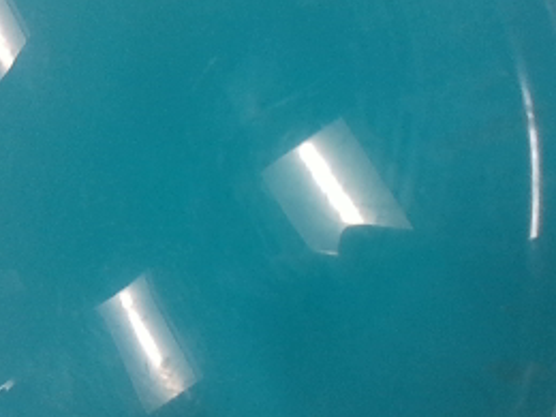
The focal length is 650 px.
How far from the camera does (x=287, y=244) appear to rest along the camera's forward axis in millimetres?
102

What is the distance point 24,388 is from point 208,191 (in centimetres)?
5.9

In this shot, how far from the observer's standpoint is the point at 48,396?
12.9 cm

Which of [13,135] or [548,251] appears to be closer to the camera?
[548,251]

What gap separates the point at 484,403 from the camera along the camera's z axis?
0.287ft

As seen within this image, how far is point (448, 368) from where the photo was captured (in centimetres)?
9.0

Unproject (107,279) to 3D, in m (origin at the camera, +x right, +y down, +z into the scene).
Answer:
(-0.031, 0.013, 0.121)

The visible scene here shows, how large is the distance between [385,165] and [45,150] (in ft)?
0.23

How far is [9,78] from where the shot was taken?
13.2 centimetres

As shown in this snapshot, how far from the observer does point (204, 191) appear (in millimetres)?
109

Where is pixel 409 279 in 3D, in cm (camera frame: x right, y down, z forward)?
(1.9, 1.0, 9.2)

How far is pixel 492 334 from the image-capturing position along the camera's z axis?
87mm

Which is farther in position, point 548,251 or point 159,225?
point 159,225

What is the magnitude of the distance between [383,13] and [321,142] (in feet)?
0.07

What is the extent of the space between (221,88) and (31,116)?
45mm

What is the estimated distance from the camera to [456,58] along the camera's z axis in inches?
3.48

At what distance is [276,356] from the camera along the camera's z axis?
4.08 inches

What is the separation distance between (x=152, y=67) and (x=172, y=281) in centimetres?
3.7

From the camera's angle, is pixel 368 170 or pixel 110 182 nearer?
pixel 368 170

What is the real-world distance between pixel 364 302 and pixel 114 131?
0.06 metres

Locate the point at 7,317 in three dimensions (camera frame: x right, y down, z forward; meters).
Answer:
(-0.055, 0.022, 0.134)
